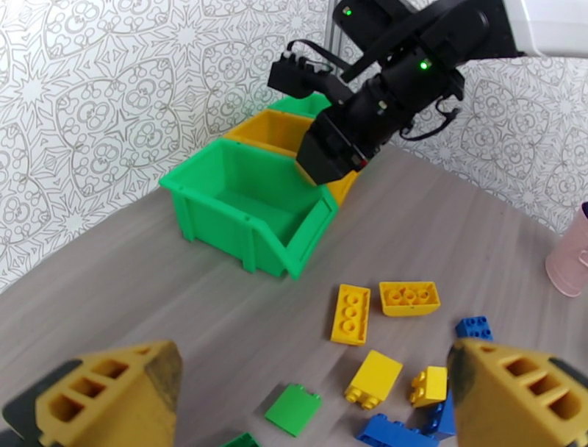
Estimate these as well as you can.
If the pink cup and the green lego at column 295, row 407 swapped places, would the pink cup look bigger to the camera afterward?

yes

Would nudging the camera leftward bring the pink cup closer to the middle of the view?

no

Exchanging the pink cup with the green lego at column 295, row 407, does the pink cup travel toward the image's right or left side?

left

With pixel rows counted downward from the top edge, which has the larger row number, the pink cup or the green lego at column 295, row 407?

the green lego

If an editor dragged the two together until they overlapped, respecting occlusion by depth, which of the green lego at column 295, row 407 or the pink cup would get covered?

the pink cup

